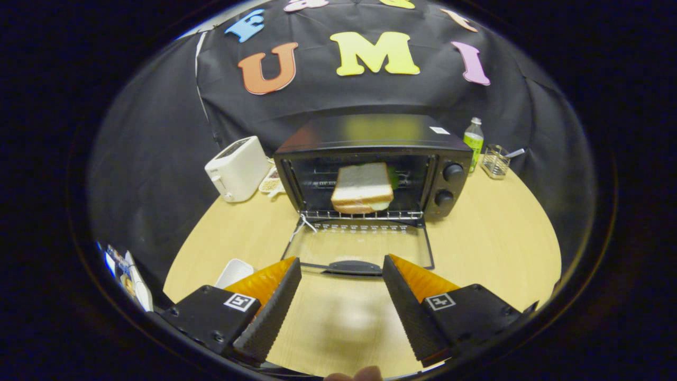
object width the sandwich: 10.1 cm.
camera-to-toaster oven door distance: 31.7 cm.
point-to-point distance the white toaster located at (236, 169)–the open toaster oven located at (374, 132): 37.3 cm.
